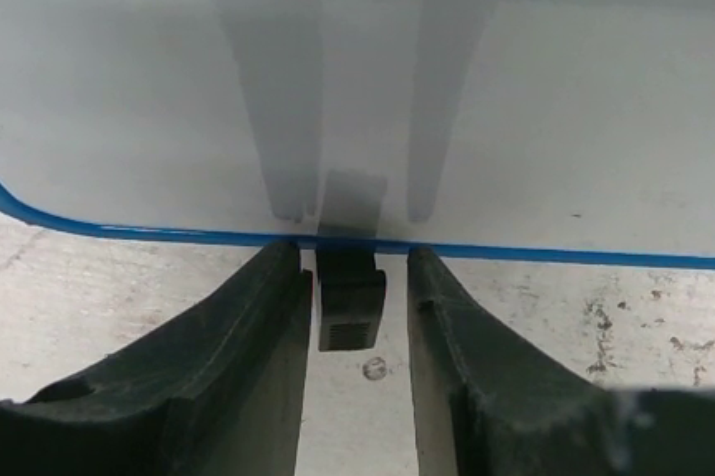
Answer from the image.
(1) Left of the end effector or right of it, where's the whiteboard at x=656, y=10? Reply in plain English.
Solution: To center on the whiteboard at x=656, y=10, the arm must translate right.
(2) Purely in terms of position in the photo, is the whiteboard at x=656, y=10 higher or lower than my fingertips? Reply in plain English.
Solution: The whiteboard at x=656, y=10 is higher in the photo.
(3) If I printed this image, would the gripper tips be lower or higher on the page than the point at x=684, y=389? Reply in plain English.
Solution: The gripper tips are higher in the image.
